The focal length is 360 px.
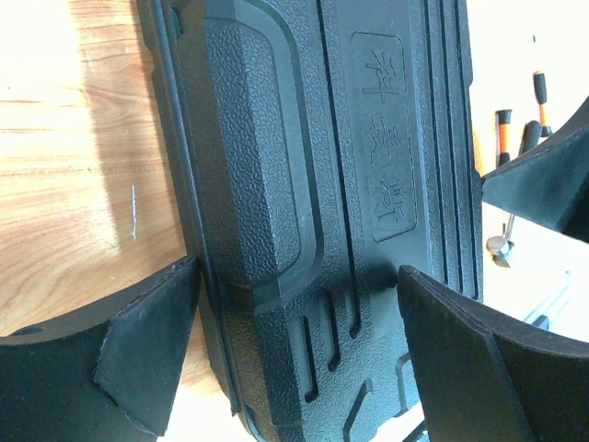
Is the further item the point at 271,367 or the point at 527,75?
the point at 527,75

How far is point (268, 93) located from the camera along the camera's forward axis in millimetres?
108

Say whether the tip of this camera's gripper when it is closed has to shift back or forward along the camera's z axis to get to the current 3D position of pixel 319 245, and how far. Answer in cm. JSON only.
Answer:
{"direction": "back", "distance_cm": 2.5}

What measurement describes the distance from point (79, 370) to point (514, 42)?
0.548 m

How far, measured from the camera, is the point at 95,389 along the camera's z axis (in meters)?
0.073

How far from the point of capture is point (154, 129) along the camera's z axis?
152 mm

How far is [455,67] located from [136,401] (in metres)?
0.188

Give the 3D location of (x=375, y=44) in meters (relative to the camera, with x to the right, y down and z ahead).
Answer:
(0.029, -0.069, 0.137)

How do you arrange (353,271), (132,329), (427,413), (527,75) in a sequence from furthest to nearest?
1. (527,75)
2. (353,271)
3. (427,413)
4. (132,329)

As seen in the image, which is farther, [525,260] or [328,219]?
[525,260]

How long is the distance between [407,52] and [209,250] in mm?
114

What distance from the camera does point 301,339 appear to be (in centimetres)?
12.1

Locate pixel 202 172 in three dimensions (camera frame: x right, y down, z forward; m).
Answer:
(-0.032, -0.017, 0.116)

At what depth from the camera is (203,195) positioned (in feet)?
0.388

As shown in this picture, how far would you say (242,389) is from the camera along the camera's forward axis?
0.132 meters

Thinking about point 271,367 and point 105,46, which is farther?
point 105,46

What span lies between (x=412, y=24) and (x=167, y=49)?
0.332ft

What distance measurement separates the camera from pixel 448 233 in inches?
7.00

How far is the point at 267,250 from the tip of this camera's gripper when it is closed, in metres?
0.040

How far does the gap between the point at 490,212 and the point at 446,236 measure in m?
0.265

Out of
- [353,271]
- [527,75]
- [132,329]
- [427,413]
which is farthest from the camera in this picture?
[527,75]

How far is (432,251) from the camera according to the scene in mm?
169

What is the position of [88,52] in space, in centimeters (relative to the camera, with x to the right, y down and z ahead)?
(-8.0, -6.5, 13.5)

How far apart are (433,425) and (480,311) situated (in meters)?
0.041

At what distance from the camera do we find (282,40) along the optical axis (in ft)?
0.367

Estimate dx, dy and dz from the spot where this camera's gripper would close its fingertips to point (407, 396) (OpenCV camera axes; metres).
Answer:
(0.048, 0.058, 0.009)

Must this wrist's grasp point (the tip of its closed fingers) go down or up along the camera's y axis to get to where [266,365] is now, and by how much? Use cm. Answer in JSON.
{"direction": "down", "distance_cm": 2.7}
